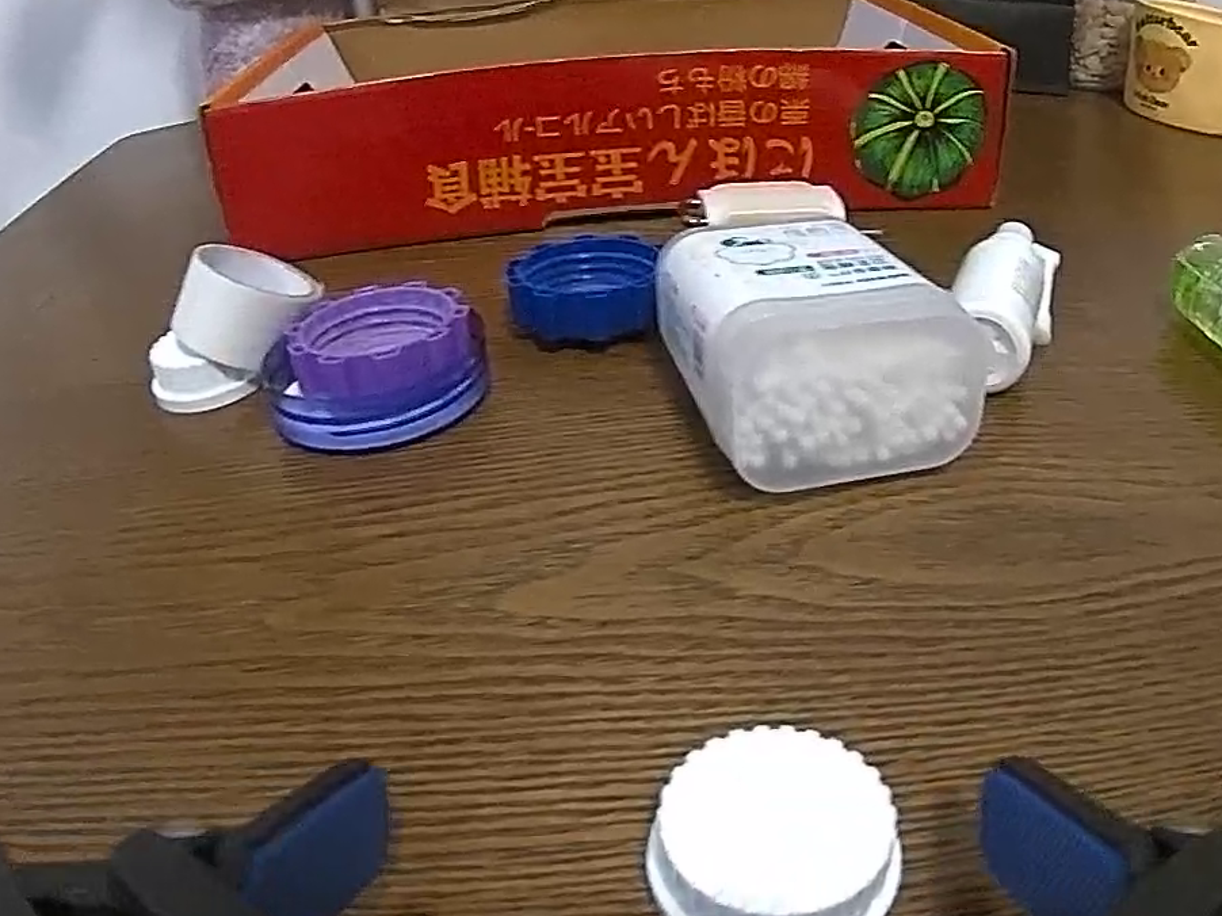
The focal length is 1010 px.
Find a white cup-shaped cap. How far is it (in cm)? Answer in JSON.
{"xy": [228, 323], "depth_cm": 27.6}
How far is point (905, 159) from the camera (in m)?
0.388
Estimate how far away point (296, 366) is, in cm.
26.5
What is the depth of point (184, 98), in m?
0.662
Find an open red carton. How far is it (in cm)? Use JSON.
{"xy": [613, 157], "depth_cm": 37.4}
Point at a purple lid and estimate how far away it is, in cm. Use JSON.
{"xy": [374, 363], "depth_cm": 25.7}
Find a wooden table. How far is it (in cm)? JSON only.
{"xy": [557, 594], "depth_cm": 21.6}
